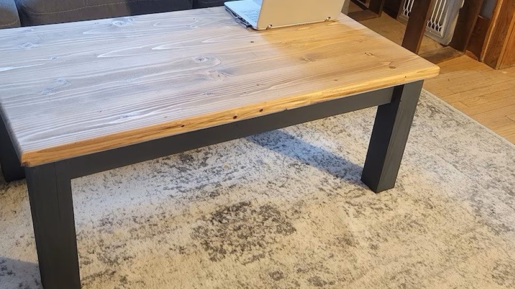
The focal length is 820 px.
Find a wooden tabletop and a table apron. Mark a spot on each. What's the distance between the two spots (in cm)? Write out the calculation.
Wooden tabletop: at (170, 76), depth ≈ 204.8 cm
Table apron: at (219, 134), depth ≈ 202.4 cm
Difference across the image ≈ 18.8 cm
Depth difference = 204.8 - 202.4 = 2.4 cm
Straight-line distance = sqrt(difference across the image^2 + depth difference^2) = sqrt(18.8^2 + 2.4^2) = 19.0 cm
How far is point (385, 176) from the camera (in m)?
2.417
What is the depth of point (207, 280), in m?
2.118
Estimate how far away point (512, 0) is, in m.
3.120
